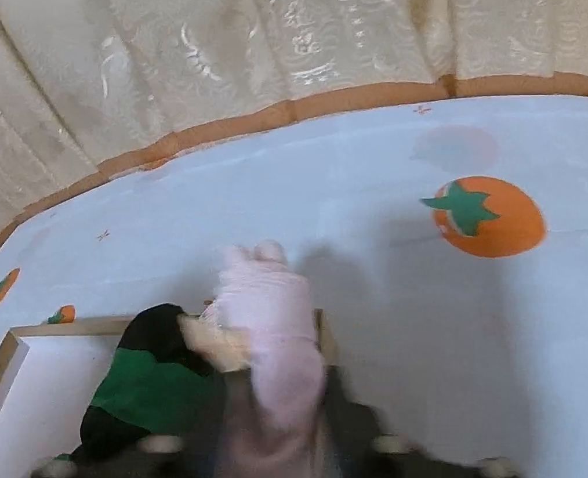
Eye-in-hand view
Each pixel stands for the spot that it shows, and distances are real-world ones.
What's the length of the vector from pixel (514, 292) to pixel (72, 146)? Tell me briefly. Straight-line distance, pixel (514, 292) to pixel (72, 146): 578 mm.
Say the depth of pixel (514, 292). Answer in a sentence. The z-distance from the camera to pixel (514, 292) is 165 mm.
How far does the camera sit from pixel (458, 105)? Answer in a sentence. Relative to the camera, pixel (458, 105) sits at a depth of 341 mm.
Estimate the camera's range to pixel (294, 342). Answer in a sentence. The estimated depth of pixel (294, 342) from the camera is 109 mm.
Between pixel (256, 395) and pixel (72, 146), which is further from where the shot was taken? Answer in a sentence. Between pixel (72, 146) and pixel (256, 395), the one lying at greater depth is pixel (72, 146).
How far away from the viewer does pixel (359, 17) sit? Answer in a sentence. By my estimate, pixel (359, 17) is 314 mm from the camera.
